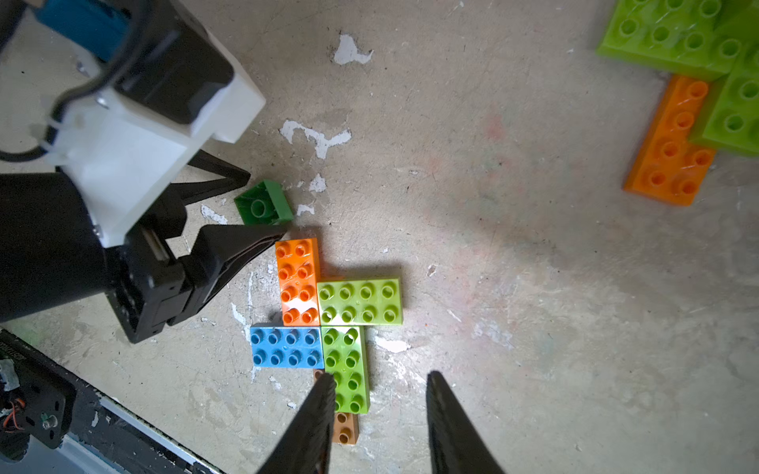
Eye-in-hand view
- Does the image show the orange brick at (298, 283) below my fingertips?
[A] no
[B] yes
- A
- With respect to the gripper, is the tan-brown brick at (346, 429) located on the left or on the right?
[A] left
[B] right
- A
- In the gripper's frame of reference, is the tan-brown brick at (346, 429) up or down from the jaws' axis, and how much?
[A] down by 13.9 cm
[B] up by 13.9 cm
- A
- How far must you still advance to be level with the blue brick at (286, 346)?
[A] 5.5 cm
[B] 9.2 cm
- B
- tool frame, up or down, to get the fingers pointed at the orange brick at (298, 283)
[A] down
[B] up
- A
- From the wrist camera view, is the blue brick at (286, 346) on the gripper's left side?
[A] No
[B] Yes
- B
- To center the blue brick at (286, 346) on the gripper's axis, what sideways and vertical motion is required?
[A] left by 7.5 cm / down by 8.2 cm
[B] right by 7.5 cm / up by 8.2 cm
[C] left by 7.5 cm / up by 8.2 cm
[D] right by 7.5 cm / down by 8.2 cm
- A
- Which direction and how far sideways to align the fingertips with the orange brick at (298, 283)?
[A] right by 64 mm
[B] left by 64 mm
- B
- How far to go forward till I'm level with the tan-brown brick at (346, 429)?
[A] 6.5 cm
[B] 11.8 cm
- A
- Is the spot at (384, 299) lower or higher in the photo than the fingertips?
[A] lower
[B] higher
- B
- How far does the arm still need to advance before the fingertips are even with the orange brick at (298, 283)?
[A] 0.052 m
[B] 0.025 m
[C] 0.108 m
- C
